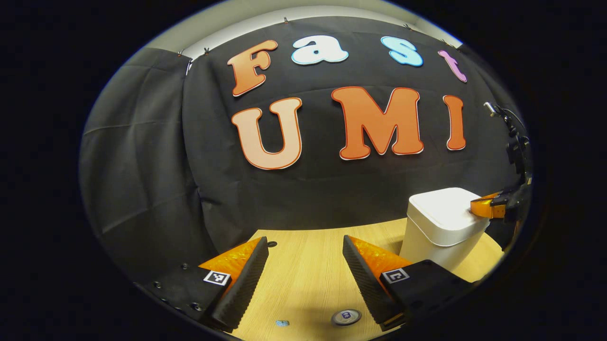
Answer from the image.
distance from camera to the point at x=356, y=233 (centimeters) ... 53.7
deeper of the point at x=236, y=143 and the point at x=397, y=126 ... point at x=236, y=143
camera range to the point at x=391, y=130 (centimeters) ... 44.7
depth of the point at x=389, y=77 (centimeters) ... 39.2
sensor-to-point at x=355, y=130 distance (centimeters) ... 47.3
